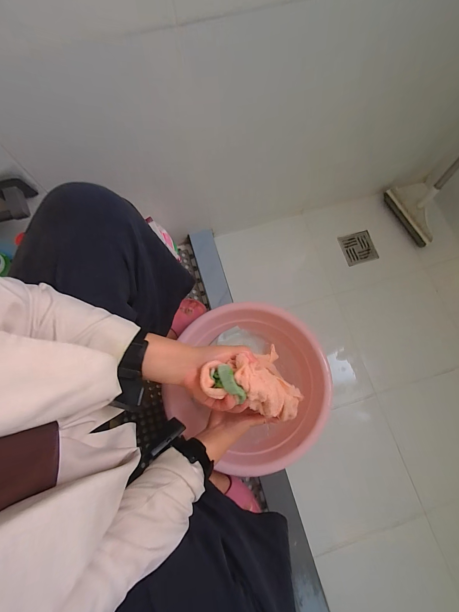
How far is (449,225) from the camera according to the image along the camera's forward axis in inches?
30.47

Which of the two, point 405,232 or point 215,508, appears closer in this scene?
point 215,508

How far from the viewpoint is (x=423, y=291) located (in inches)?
31.02

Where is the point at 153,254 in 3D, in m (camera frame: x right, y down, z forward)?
(-0.127, -0.082, 0.471)

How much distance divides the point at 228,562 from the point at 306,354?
39.0cm

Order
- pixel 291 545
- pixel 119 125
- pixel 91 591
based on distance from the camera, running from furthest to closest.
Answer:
pixel 291 545, pixel 119 125, pixel 91 591

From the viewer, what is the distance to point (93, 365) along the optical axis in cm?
24.9

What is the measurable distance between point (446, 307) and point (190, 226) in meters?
0.794

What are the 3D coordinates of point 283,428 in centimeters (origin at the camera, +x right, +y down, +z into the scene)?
(12.8, 29.4, 58.2)

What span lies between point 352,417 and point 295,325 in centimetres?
34.7

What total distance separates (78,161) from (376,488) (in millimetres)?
980

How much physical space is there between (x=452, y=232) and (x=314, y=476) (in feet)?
2.640

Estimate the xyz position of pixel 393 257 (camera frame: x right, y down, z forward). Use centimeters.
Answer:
(52.2, -14.3, 82.9)

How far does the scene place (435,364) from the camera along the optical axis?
704 mm

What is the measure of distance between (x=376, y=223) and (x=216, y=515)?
90.9cm

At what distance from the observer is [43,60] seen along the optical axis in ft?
1.257

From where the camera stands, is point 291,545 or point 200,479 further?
point 291,545

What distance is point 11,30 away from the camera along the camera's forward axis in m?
0.343

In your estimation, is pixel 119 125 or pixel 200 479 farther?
pixel 119 125

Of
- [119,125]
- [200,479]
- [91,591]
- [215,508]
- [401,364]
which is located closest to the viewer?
[91,591]

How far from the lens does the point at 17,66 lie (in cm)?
38.1

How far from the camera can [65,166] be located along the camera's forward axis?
0.520 m

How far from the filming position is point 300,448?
503 millimetres
